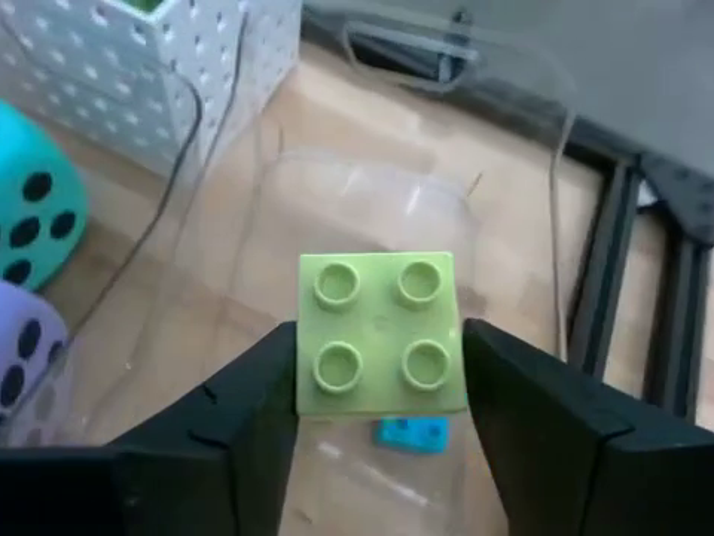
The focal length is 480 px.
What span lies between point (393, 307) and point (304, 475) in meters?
0.179

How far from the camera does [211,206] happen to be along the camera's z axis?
0.307 metres

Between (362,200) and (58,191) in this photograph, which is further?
(362,200)

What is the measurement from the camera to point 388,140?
35.4cm

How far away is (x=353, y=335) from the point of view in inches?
3.72

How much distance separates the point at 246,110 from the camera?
1.068 feet

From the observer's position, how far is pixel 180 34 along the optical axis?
0.220 metres

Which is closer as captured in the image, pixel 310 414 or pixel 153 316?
pixel 310 414

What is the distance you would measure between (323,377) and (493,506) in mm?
204

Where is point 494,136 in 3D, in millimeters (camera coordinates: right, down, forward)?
(104, -100, 371)

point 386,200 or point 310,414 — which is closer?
point 310,414

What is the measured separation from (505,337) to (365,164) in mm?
261

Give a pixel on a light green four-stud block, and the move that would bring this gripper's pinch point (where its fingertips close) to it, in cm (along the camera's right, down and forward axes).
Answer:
[375,353], offset (-0.4, -0.2, -1.6)

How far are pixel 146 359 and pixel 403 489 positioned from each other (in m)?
0.152

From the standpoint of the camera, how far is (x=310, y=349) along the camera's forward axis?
93 mm

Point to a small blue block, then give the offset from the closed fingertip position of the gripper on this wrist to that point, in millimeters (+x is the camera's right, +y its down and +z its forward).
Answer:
(411, 432), offset (19, 62, 130)

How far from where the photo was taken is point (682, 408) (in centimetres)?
27.4

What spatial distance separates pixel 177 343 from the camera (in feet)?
0.871

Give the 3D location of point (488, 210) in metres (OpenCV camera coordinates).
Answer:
(0.091, -0.040, 0.338)
